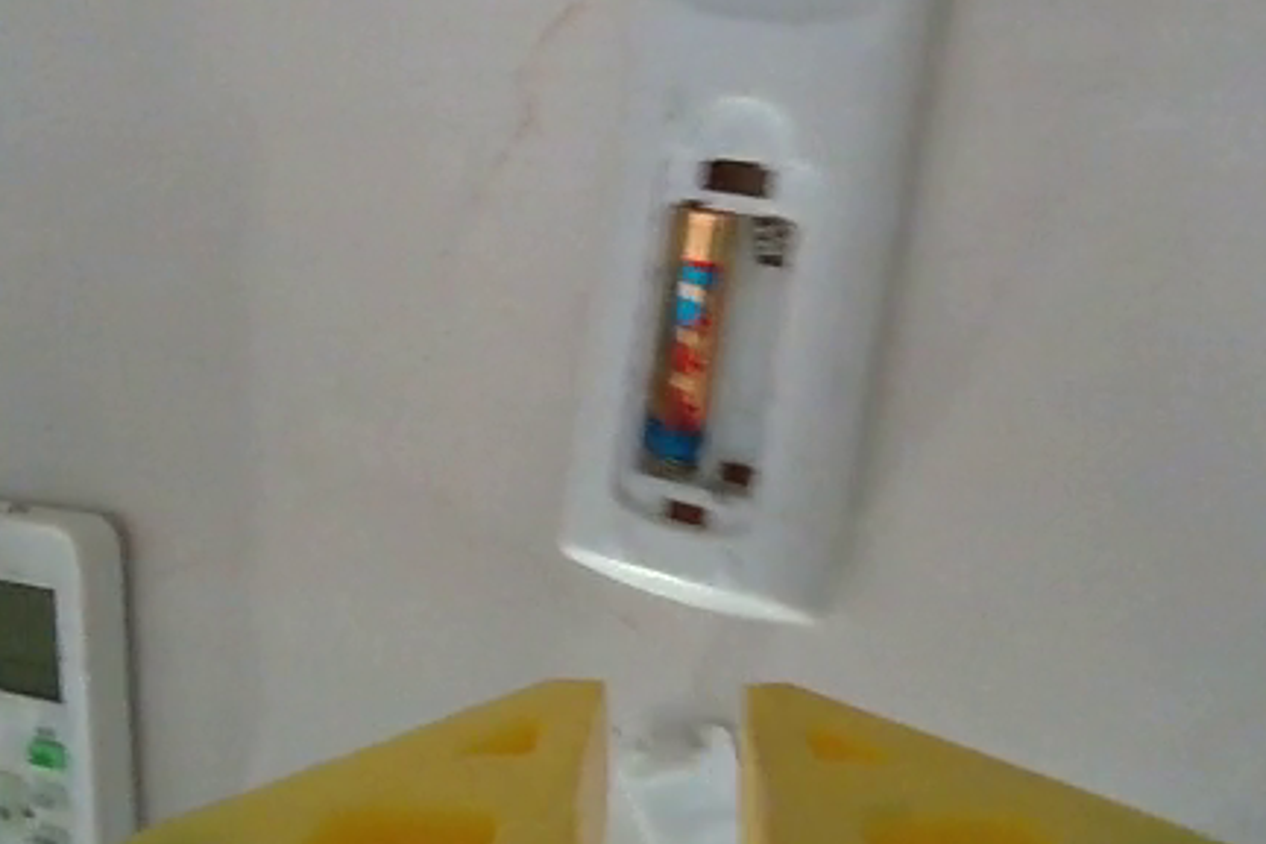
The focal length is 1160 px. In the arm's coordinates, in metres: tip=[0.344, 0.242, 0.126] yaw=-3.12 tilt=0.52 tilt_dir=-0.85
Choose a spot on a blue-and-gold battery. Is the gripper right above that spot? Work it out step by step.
Blue-and-gold battery: pixel (701, 244)
Going straight down, the gripper lands at: (895, 472)
Offset right in the image: about -0.029 m
Offset up in the image: about 0.040 m
Image right, in the arm's axes = (cos(yaw), sin(yaw)) = (cos(-3.12), sin(-3.12)) = (-1.000, -0.022)
Image up, in the arm's axes = (-sin(yaw), cos(yaw)) = (0.022, -1.000)
Move = offset right * image right + offset up * image up = -0.029 * (-1.000, -0.022) + 0.040 * (0.022, -1.000) = (0.030, -0.039) m
Target = tip + move = (0.344, 0.242) + (0.030, -0.039) = (0.374, 0.203) m
Distance to move = sqrt(0.030^2 + (-0.039)^2) = 0.049 m
Lined up (within 0.02 m)? 0.049 >= 0.02, so no
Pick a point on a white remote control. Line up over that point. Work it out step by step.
White remote control: pixel (16, 587)
Going straight down, the gripper lands at: (895, 472)
Offset right in the image: about -0.192 m
Offset up in the image: about -0.039 m
Image right, in the arm's axes = (cos(yaw), sin(yaw)) = (cos(-3.12), sin(-3.12)) = (-1.000, -0.022)
Image up, in the arm's axes = (-sin(yaw), cos(yaw)) = (0.022, -1.000)
Move = offset right * image right + offset up * image up = -0.192 * (-1.000, -0.022) + (-0.039) * (0.022, -1.000) = (0.191, 0.043) m
Target = tip + move = (0.344, 0.242) + (0.191, 0.043) = (0.535, 0.285) m
Distance to move = sqrt(0.191^2 + 0.043^2) = 0.196 m
Lined up before moving (within 0.02 m)? 0.196 >= 0.02, so no
